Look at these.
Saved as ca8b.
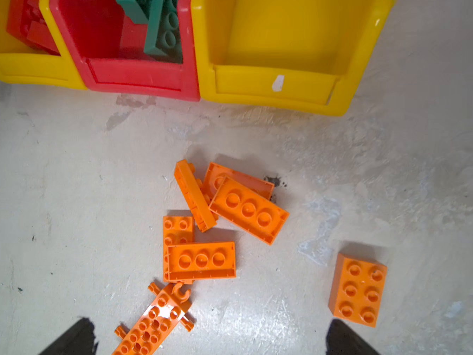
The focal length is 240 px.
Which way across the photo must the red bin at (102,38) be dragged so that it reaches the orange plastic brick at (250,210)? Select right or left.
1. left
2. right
2
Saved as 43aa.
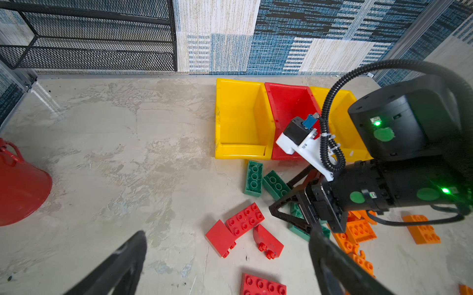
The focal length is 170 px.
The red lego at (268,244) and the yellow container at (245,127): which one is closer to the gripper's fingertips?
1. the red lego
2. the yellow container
1
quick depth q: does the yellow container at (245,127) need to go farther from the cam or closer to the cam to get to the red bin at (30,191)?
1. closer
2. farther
1
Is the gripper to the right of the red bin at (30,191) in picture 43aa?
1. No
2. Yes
2
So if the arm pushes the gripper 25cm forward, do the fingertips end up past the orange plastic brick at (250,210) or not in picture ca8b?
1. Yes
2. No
1
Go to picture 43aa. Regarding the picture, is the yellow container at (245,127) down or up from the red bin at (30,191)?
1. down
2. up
2
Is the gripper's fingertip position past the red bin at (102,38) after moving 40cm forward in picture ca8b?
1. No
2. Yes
2
